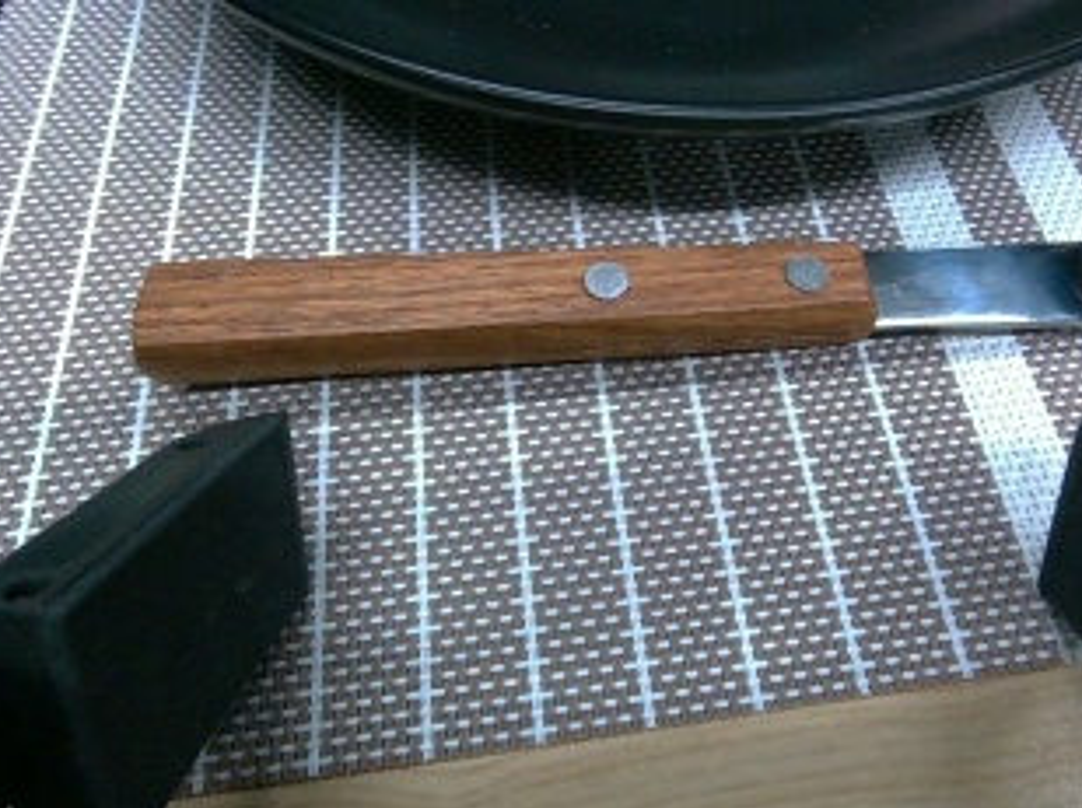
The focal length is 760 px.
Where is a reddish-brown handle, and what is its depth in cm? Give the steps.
Location: (351, 316)
Opposite edges: (133, 326), (871, 293)
Span in pixels = sqrt((871 - 133)**2 + (326 - 293)**2) = 739 px
Physical span ~ 9.7 cm
Depth = focal length * physical span / span in pixels = 760 * 9.7 / 739 = 10.0 cm
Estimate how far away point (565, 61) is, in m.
0.110
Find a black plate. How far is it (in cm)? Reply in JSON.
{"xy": [670, 64], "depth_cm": 11.4}
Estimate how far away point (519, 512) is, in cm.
9.9
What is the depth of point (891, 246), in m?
0.119
